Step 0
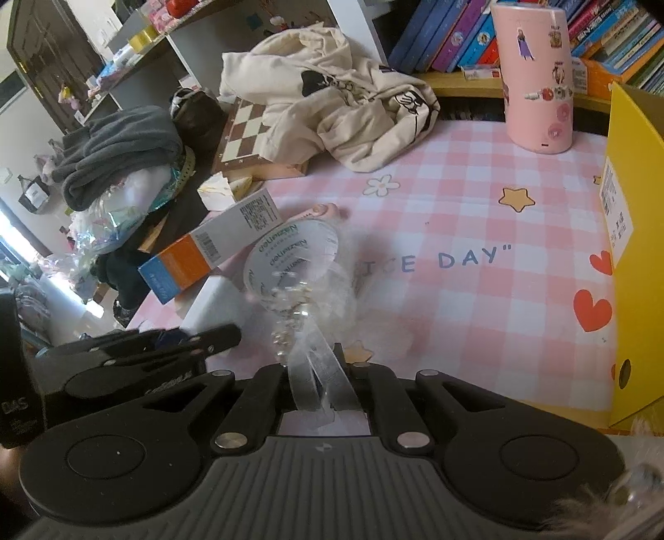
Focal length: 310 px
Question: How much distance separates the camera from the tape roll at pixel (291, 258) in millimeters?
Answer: Estimated at 274 mm.

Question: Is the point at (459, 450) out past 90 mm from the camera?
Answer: Nope.

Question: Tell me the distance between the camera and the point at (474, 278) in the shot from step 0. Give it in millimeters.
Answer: Roughly 210 mm from the viewpoint.

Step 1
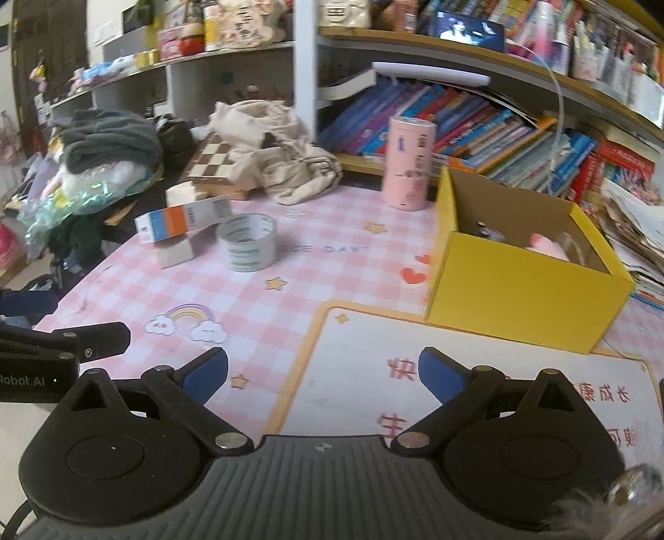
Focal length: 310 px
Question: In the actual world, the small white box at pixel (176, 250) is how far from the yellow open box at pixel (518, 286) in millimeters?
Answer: Just about 421 mm.

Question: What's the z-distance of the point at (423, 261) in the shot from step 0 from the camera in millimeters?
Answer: It's 237 mm away.

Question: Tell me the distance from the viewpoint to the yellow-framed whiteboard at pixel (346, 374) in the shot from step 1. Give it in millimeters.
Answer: Around 281 mm.

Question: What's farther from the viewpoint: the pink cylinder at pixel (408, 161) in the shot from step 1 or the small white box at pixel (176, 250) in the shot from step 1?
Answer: The pink cylinder is deeper.

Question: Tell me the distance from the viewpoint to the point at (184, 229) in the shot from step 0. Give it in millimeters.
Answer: Maybe 410 mm.

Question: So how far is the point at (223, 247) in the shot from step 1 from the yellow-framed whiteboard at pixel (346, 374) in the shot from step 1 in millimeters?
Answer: ~221 mm

